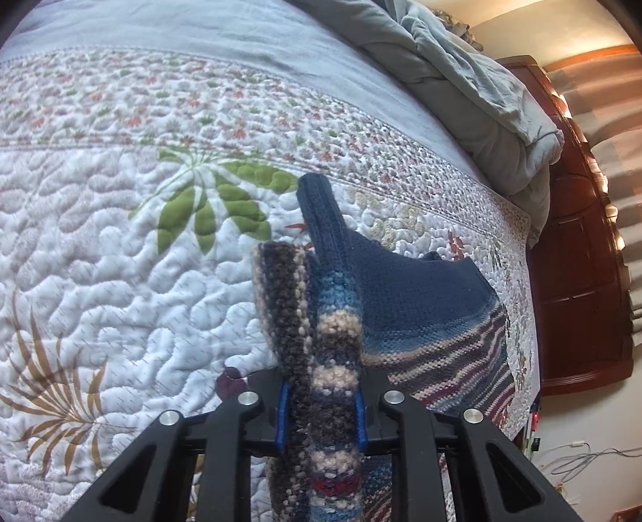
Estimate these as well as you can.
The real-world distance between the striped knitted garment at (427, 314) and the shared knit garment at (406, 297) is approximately 3.3 centimetres.
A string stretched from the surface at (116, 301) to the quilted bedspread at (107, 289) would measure 1.0 centimetres.
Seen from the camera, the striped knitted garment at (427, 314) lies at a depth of 24.5 centimetres.
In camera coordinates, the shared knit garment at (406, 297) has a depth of 24.0 centimetres.
